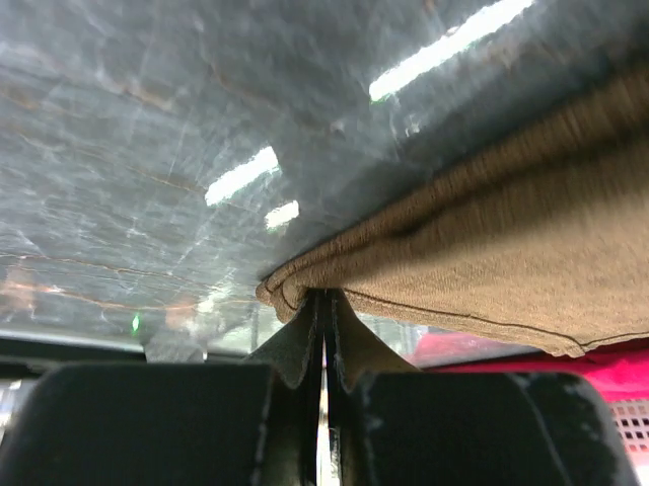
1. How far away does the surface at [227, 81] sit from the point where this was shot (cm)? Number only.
6
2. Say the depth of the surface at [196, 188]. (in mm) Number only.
91
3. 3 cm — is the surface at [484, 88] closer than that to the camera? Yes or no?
No.
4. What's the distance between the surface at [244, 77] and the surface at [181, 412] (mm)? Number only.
51
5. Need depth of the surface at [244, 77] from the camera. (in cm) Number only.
6
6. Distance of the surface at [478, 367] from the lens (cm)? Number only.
36
